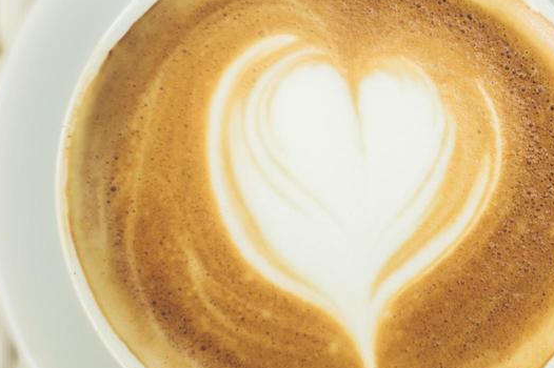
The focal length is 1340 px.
1. Is distance camera to the heart-shaped milk foam at x=341, y=177 smaller than 20 cm? Reply YES or NO.
NO
2. How far from the camera would you say the point at x=193, y=341 is? (Unit: centimeters) Use a full sentence.
From where the picture was taken, the point at x=193, y=341 is about 26.2 cm away.
3. Depth estimate for the latte coffee at x=341, y=189, please. (Unit: centimeters) Use a full sentence.
The camera depth at the latte coffee at x=341, y=189 is 26.0 cm.
4. Along the viewing direction, how far away is the point at x=352, y=276? (Unit: centimeters) Use a full sentence.
The point at x=352, y=276 lies at roughly 25.9 cm from the camera.
5. How much distance separates the camera from the point at x=86, y=125? (Unit: centimeters) Use a full sentence.
The distance between the lens and the point at x=86, y=125 is 25.4 cm.
